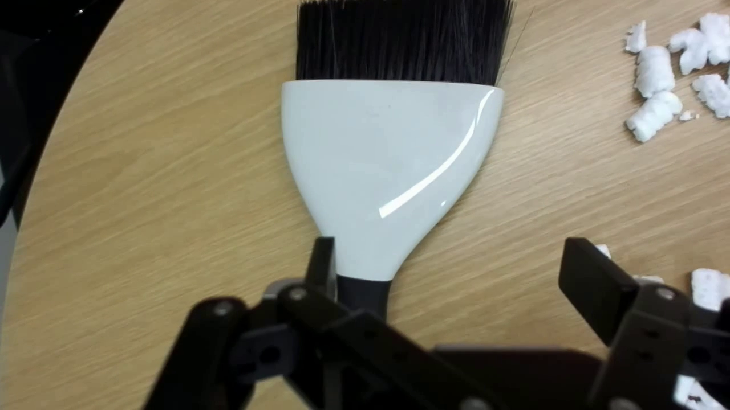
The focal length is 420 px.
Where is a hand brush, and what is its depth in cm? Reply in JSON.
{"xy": [391, 100], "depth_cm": 25.9}
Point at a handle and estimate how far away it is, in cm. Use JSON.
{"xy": [361, 292], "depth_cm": 25.1}
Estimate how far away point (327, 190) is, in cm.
25.9
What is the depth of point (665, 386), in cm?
7.4
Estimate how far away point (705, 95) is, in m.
0.241
